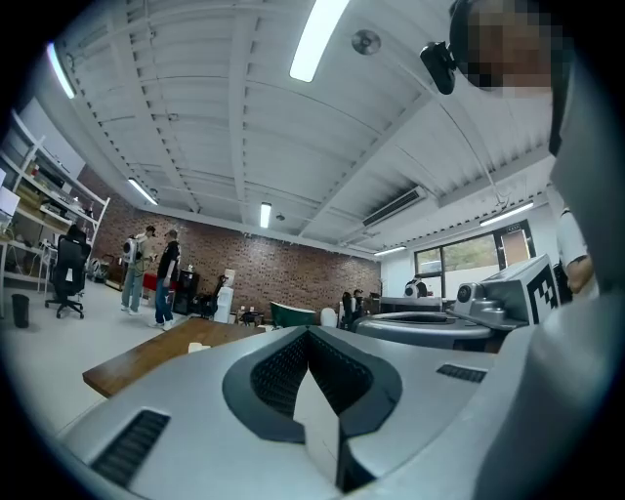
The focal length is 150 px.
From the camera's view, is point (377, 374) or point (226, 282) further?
point (226, 282)

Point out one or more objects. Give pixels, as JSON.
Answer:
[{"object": "brown tabletop", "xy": [146, 360]}]

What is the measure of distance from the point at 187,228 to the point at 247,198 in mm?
2156

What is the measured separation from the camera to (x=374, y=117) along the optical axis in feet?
4.113

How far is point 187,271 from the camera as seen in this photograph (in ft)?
9.520

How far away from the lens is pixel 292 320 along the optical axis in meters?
3.302

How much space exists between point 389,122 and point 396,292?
4.880 meters

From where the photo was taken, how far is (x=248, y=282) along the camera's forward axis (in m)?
3.713

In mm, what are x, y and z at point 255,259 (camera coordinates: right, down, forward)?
(-1596, 279, 3928)

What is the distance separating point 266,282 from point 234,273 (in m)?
0.886

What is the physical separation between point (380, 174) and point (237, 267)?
3.880m

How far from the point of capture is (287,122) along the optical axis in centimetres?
143.8

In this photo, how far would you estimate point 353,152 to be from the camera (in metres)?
1.789

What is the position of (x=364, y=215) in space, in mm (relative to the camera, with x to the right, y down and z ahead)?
(1229, -805, 3318)

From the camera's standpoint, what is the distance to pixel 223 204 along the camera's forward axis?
3.412 metres

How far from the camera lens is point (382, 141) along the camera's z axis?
143.7 cm

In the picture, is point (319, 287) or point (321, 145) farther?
point (319, 287)

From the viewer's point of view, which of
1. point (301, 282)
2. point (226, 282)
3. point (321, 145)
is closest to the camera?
point (321, 145)
